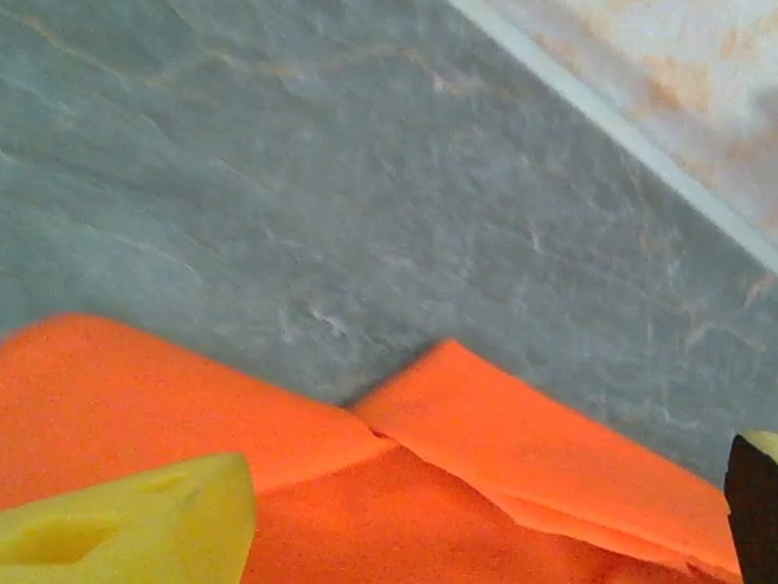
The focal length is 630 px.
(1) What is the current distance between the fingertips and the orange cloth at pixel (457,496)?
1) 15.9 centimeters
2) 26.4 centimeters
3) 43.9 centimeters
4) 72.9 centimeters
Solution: 2) 26.4 centimeters
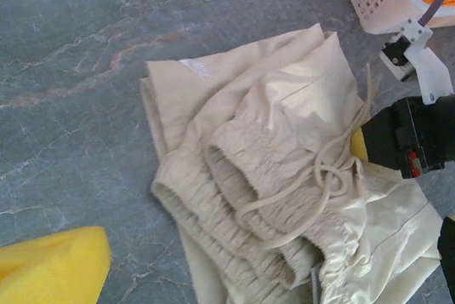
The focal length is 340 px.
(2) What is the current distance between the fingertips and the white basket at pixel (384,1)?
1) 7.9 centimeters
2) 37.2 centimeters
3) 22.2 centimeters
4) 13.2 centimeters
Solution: 2) 37.2 centimeters
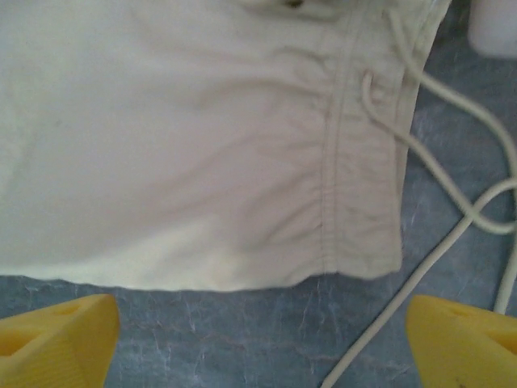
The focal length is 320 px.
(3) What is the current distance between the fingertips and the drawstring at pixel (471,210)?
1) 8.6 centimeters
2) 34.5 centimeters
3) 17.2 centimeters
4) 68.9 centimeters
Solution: 3) 17.2 centimeters
